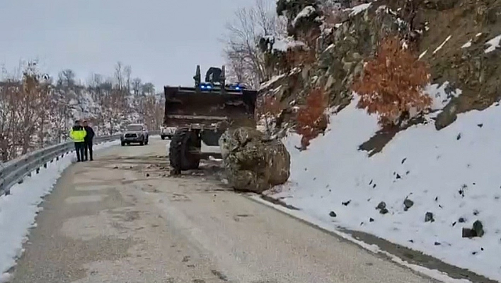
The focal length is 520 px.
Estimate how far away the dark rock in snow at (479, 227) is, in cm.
659.4
